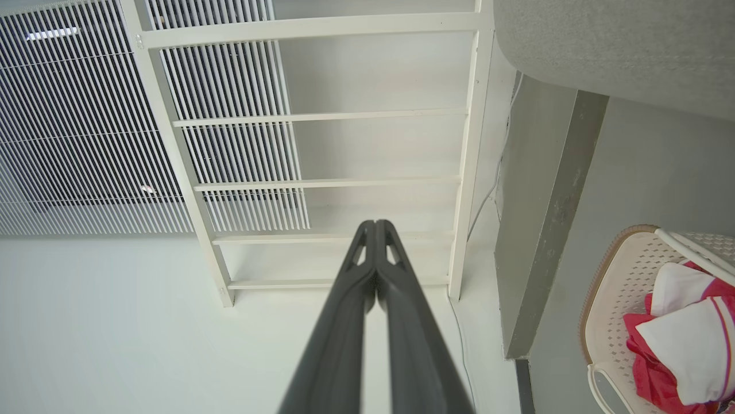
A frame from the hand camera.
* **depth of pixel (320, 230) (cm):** 114.0
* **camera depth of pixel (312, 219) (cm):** 115.4
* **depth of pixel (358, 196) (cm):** 113.9
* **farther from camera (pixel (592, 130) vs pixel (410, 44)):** pixel (410, 44)
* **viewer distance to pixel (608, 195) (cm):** 60.4
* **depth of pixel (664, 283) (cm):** 41.7
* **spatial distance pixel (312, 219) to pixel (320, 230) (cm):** 5.6
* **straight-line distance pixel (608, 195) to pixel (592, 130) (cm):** 15.2
